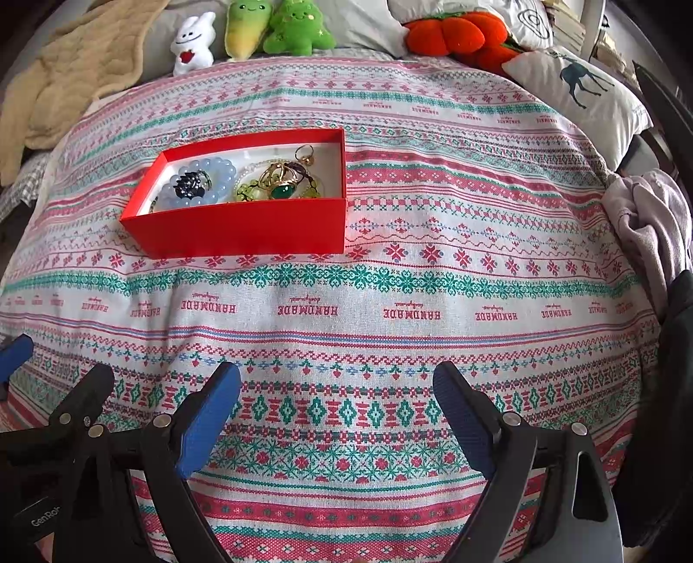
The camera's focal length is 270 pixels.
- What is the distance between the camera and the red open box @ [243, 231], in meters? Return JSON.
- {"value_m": 0.176}
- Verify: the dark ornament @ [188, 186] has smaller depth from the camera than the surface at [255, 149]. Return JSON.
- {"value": true}
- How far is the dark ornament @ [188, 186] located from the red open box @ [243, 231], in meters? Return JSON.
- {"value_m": 0.066}
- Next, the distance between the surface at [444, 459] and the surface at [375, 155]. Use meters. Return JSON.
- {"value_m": 0.269}
